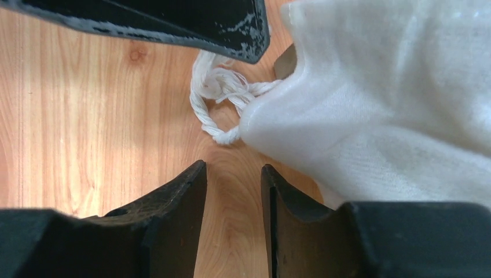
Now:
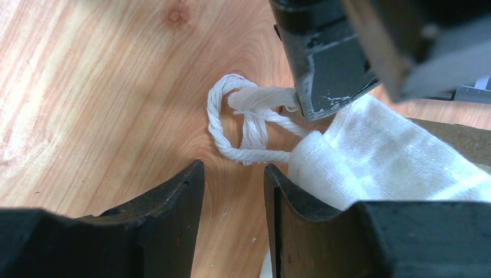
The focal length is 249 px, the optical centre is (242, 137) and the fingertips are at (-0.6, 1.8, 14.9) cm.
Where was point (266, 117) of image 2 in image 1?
[254, 91]
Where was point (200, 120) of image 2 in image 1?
[197, 123]
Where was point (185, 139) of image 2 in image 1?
[193, 145]
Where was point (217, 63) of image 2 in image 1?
[188, 71]
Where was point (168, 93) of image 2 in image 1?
[159, 114]
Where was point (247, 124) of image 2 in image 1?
[236, 106]
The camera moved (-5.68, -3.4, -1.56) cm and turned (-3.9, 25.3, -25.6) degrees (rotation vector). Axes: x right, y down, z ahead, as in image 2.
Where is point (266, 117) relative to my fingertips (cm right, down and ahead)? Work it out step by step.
Match in image 1: (254, 91)
Lens distortion: small
Without the rotation = (254, 91) rotated by (3.9, -25.3, 25.6) degrees = (167, 55)
Disparity in x = 167 − 266 = -99 px
Pixels from centre = 167 − 242 = -75 px
Depth = (focal length × move right − pixels from centre × move ahead) / disparity = (249 × (-5.68) − (-75) × (-1.56)) / (-99) = (-1414.32 − 117) / (-99) = -1531.32 / (-99) = 15.5 cm
Right of the camera = (x − centre x) × depth / focal length = (266 − 242) × 15.5 / 249 = 1.5 cm
Down from the camera = (y − centre y) × depth / focal length = (117 − 137) × 15.5 / 249 = -1.2 cm
Offset = (right, down, depth) − fingertips = (1.5, -1.2, 15.5) − (-0.6, 1.8, 14.9) = (2.1, -3.0, 0.6) cm
Would closing now pinch that exact spot? no
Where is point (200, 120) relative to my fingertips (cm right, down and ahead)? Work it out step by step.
Match in image 1: (197, 123)
Lens distortion: small
Without the rotation = (197, 123) rotated by (3.9, -25.3, 25.6) degrees = (86, 52)
Disparity in x = 86 − 200 = -114 px
Pixels from centre = 86 − 242 = -156 px
Depth = (focal length × move right − pixels from centre × move ahead) / disparity = (249 × (-5.68) − (-156) × (-1.56)) / (-114) = (-1414.32 − 243.36) / (-114) = -1657.68 / (-114) = 14.5 cm
Right of the camera = (x − centre x) × depth / focal length = (200 − 242) × 14.5 / 249 = -2.4 cm
Down from the camera = (y − centre y) × depth / focal length = (120 − 137) × 14.5 / 249 = -1.0 cm
Offset = (right, down, depth) − fingertips = (-2.4, -1.0, 14.5) − (-0.6, 1.8, 14.9) = (-1.8, -2.8, -0.4) cm
Would closing now pinch that exact spot? no
